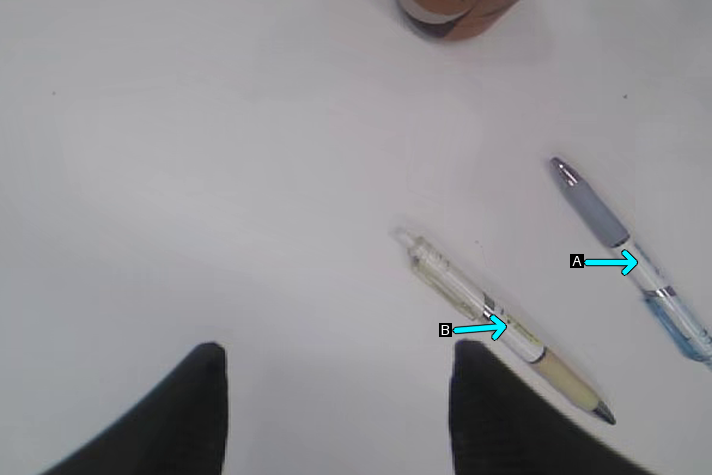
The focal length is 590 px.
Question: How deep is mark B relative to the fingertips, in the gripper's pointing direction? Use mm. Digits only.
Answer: 153

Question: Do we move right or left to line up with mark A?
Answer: right

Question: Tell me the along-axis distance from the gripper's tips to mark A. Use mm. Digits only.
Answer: 181

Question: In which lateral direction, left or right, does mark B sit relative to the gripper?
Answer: right

